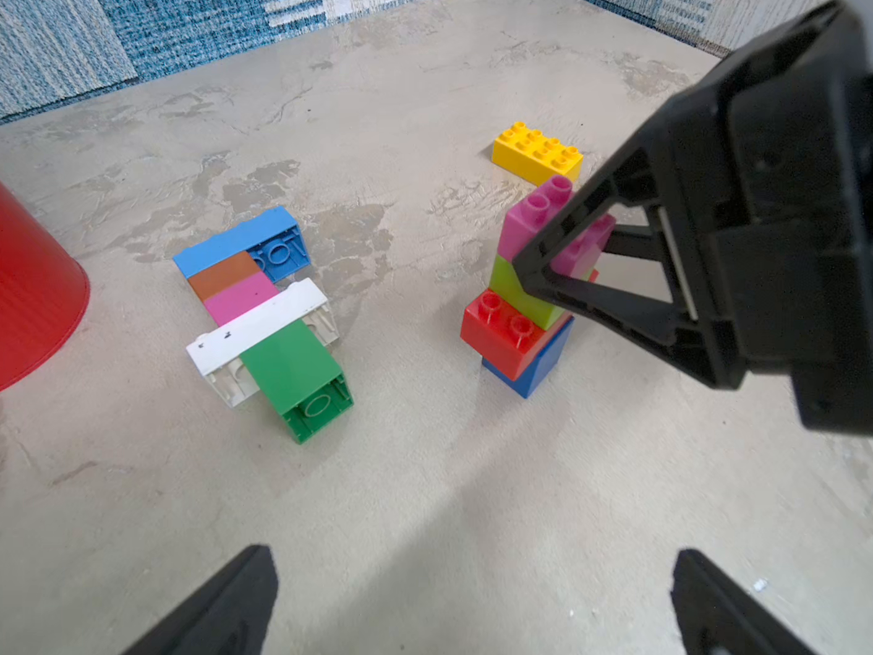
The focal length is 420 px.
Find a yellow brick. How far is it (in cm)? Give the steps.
Position in the image: (532, 154)
Opposite edges: (527, 180), (547, 137)
Size in pixels = sqrt((547 - 527)**2 + (180 - 137)**2) = 47 px
Actual size ~ 3.7 cm
Depth = focal length * actual size / size in pixels = 420 * 3.7 / 47 = 33.1 cm
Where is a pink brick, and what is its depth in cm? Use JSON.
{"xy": [227, 304], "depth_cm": 20.1}
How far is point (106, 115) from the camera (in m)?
0.342
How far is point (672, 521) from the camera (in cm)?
19.2
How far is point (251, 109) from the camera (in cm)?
36.0
